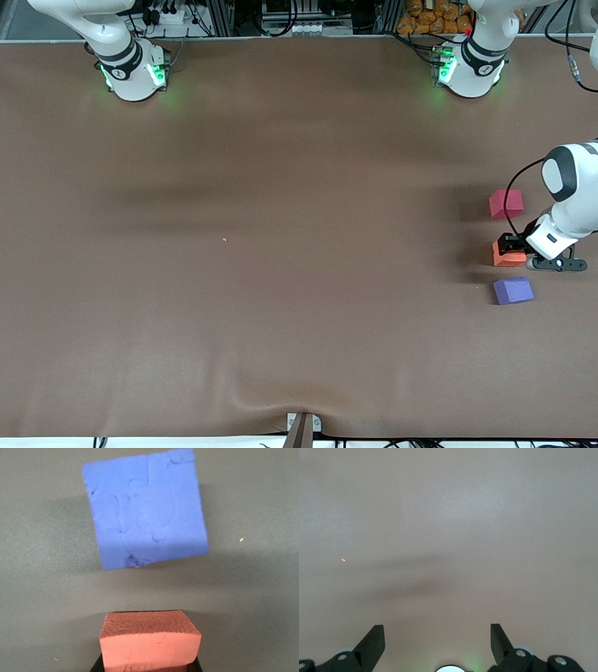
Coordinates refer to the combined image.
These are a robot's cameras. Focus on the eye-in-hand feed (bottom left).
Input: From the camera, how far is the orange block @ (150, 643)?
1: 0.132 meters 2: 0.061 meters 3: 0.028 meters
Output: 1
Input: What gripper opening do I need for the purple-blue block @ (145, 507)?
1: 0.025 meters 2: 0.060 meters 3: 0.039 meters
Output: 2
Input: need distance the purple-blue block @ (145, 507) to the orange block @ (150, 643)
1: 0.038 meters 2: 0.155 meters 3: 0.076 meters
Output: 3
